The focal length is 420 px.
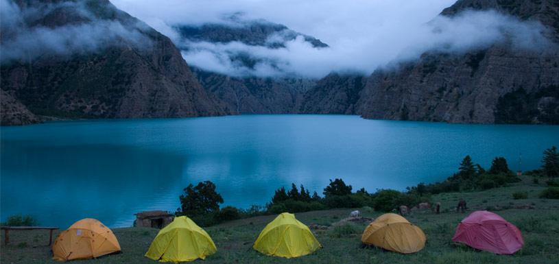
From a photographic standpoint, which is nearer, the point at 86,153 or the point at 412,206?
the point at 412,206

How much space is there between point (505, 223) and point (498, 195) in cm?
1902

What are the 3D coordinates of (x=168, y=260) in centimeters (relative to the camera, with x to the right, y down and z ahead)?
(-408, 474, 1534)

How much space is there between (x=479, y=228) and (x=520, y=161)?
51.9 metres

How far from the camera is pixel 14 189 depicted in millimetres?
45250

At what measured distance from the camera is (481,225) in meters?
15.2

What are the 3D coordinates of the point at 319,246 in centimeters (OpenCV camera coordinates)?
(161, 457, 1664)

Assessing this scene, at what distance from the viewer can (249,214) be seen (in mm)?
31844

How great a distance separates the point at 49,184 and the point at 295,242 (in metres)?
42.0

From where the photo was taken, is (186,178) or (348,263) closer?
(348,263)

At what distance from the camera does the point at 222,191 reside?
1781 inches

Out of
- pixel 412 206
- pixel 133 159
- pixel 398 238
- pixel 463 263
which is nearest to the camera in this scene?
pixel 463 263

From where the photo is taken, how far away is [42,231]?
23.1 metres

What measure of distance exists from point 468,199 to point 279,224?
2040cm

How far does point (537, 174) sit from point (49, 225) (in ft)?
153

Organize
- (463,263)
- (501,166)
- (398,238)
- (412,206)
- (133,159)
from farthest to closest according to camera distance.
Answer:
1. (133,159)
2. (501,166)
3. (412,206)
4. (398,238)
5. (463,263)

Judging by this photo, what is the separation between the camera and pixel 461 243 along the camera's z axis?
15648mm

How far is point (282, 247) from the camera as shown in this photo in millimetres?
15867

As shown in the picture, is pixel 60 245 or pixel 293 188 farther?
pixel 293 188

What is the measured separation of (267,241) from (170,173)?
4127 centimetres

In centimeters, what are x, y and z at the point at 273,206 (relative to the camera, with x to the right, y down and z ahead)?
(-48, 577, 3222)

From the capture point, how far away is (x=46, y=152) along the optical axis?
74.3m

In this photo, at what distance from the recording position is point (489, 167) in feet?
180
